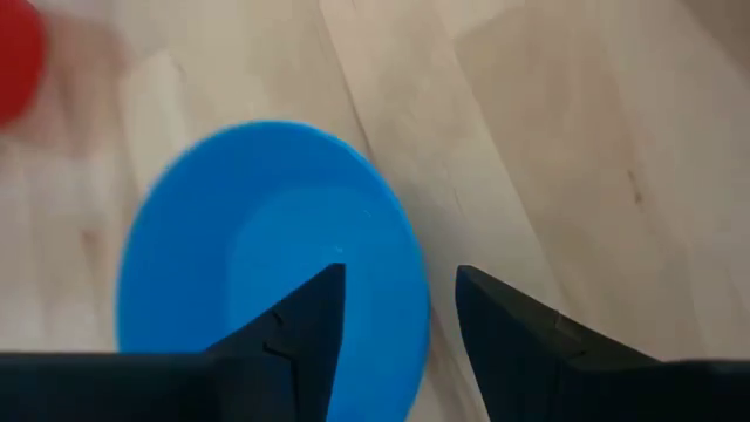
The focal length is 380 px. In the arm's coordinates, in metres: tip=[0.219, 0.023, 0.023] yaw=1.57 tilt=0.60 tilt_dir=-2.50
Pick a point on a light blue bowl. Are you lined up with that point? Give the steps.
Light blue bowl: pixel (272, 205)
Spot straight below the gripper: (440, 272)
Gap right in the image ~ -0.073 m
Gap up in the image ~ 0.028 m
Image right, in the arm's axes = (cos(yaw), sin(yaw)) = (cos(1.57), sin(1.57)) = (0.001, 1.000)
Image up, in the arm's axes = (-sin(yaw), cos(yaw)) = (-1.000, 0.001)
Move = gap right * image right + gap up * image up = -0.073 * (0.001, 1.000) + 0.028 * (-1.000, 0.001) = (-0.028, -0.073) m
Target = tip + move = (0.219, 0.023) + (-0.028, -0.073) = (0.191, -0.050) m
Distance to move = sqrt((-0.028)**2 + (-0.073)**2) = 0.078 m
Lined up (within 0.02 m)? 0.078 >= 0.02, so no
